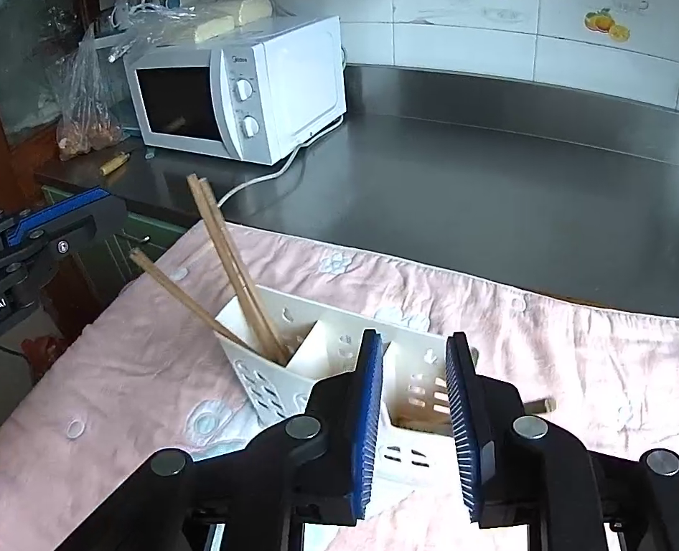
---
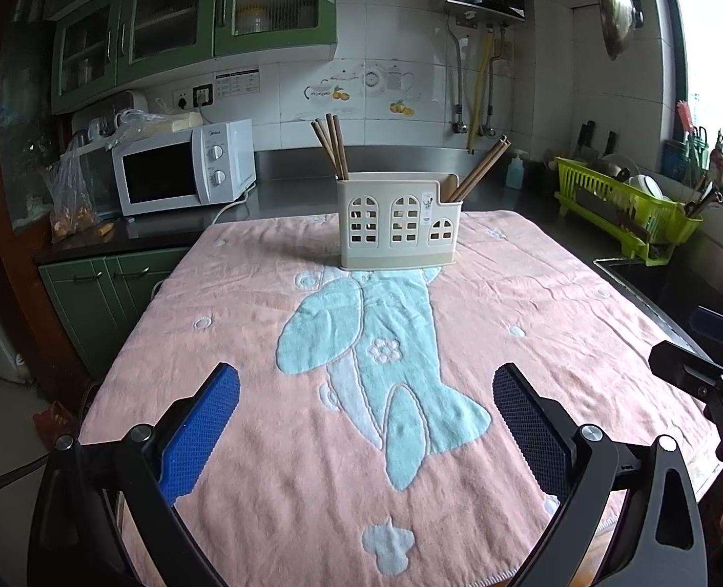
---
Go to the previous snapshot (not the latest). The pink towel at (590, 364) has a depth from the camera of 42 cm.
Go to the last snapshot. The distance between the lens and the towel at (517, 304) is 42 cm.
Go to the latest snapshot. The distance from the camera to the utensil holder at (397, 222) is 46 cm.
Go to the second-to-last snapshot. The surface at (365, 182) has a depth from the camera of 78 cm.
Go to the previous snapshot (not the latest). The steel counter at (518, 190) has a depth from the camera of 71 cm.
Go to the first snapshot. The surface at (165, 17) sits 80 cm from the camera.
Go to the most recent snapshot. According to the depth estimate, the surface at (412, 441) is 25 cm from the camera.
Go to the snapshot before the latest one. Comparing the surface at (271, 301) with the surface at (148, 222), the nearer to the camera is the surface at (271, 301).
